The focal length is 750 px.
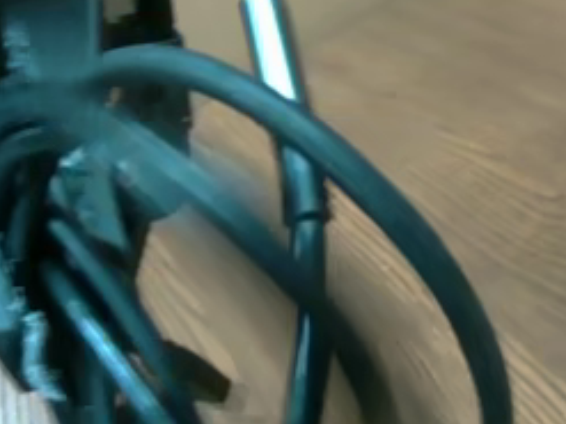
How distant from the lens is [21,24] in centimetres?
15.4

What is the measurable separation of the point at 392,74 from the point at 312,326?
2.475ft

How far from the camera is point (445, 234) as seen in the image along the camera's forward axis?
1.927 ft

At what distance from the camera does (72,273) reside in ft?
0.398

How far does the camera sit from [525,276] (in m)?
0.523

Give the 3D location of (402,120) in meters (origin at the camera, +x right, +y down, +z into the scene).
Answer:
(0.121, -0.092, 0.748)

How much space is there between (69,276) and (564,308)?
0.432m

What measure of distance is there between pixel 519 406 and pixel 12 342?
0.387m

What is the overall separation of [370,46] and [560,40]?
23.4 cm

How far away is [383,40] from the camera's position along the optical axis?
0.905 m

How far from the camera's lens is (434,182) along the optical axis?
0.648 metres

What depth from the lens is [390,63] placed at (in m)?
0.856

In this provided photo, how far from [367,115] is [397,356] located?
13.36 inches

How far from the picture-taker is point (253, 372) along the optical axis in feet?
1.796

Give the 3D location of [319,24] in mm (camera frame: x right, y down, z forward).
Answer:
(49, -245, 980)

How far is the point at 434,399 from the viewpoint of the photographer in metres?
0.466

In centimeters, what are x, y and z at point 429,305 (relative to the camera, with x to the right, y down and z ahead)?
(10.6, 6.8, 53.2)
